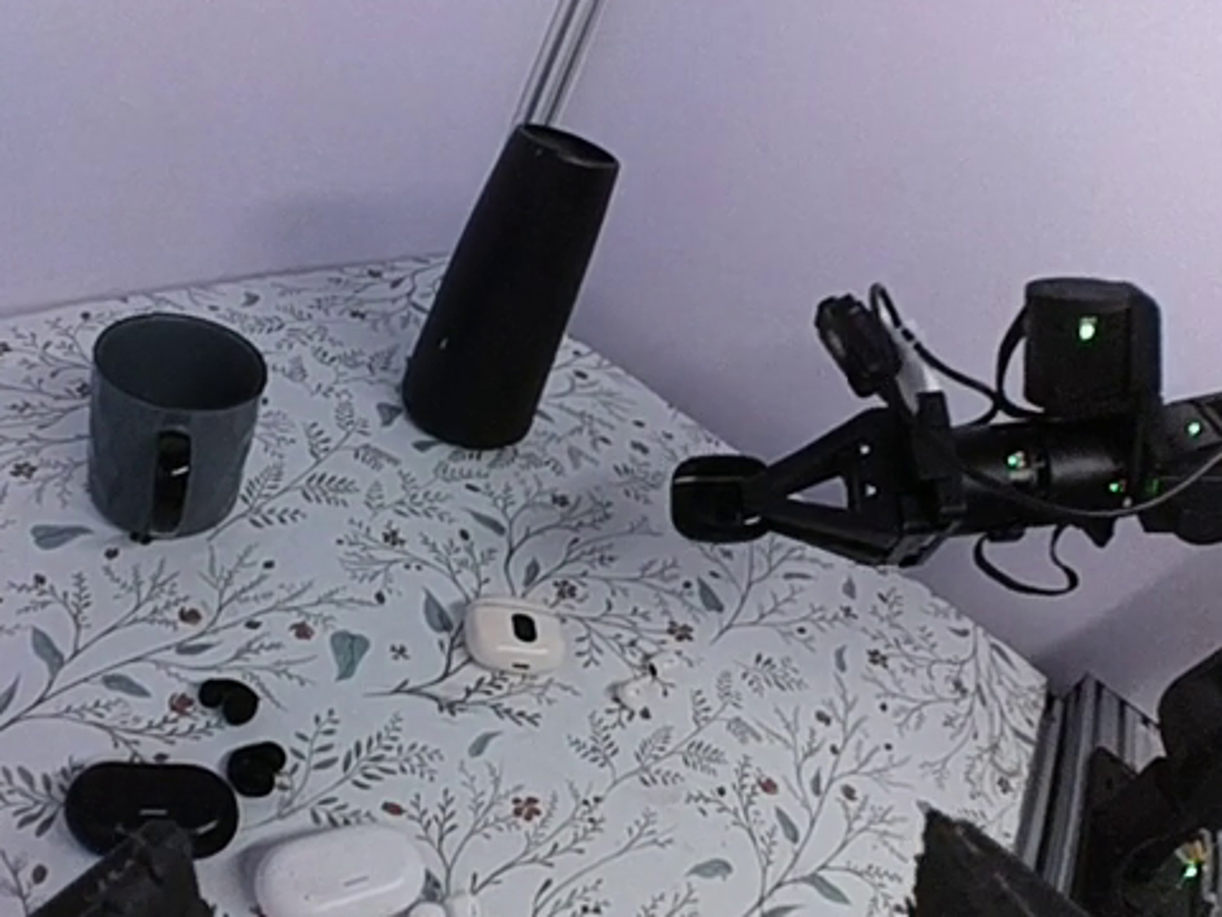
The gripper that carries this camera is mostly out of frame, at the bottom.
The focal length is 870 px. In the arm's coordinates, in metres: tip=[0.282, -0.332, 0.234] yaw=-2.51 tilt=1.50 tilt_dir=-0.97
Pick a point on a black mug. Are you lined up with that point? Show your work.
Black mug: at (182, 380)
Where the gripper would land if lowered straight down: below the picture
Offset right in the picture ≈ -0.153 m
Offset up in the picture ≈ 0.341 m
Picture right, in the arm's axes = (cos(yaw), sin(yaw)) = (cos(-2.51), sin(-2.51)) = (-0.807, -0.590)
Picture up, in the arm's axes = (-sin(yaw), cos(yaw)) = (0.590, -0.807)
Move = offset right · picture right + offset up · picture up = -0.153 · (-0.807, -0.590) + 0.341 · (0.590, -0.807) = (0.325, -0.185) m
Target = tip + move = (0.282, -0.332) + (0.325, -0.185) = (0.607, -0.517) m
Distance to move = √(0.325² + (-0.185)²) = 0.374 m
Lined up (within 0.02 m)? 0.374 ≥ 0.02, so no
